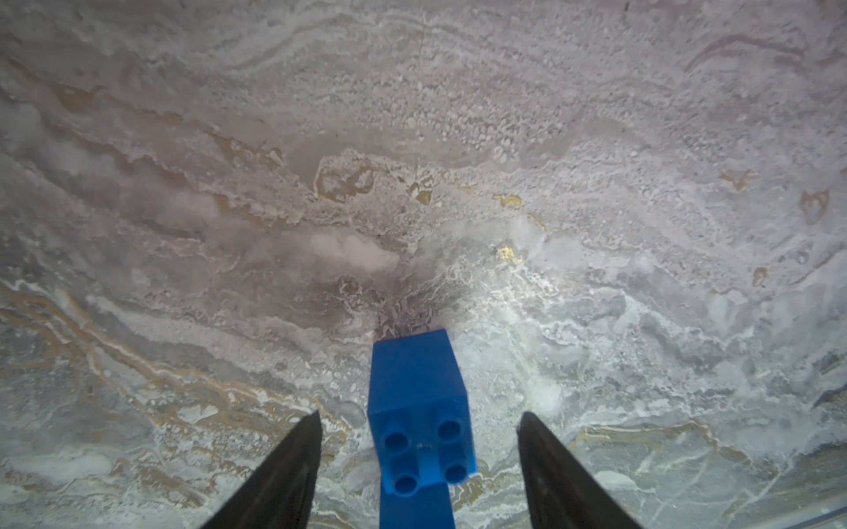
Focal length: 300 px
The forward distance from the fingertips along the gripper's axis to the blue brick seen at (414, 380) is 1 centimeter.
